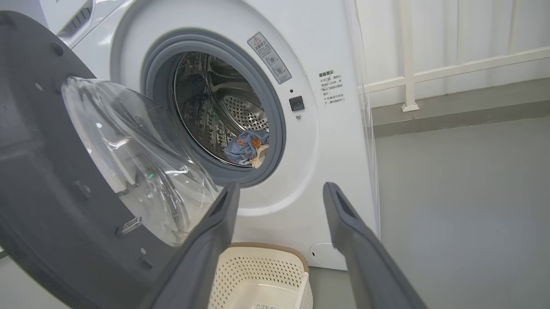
Q: What depth would a depth sensor at the camera report for pixel (x=268, y=238) in centimeters?
A: 51.5
Q: What depth would a depth sensor at the camera report for pixel (x=392, y=127) in centimeters?
A: 98.7
Q: What depth would a depth sensor at the camera report for pixel (x=463, y=43) in centimeters?
A: 85.6
Q: What depth would a depth sensor at the camera report for pixel (x=281, y=21) in centimeters?
A: 26.6
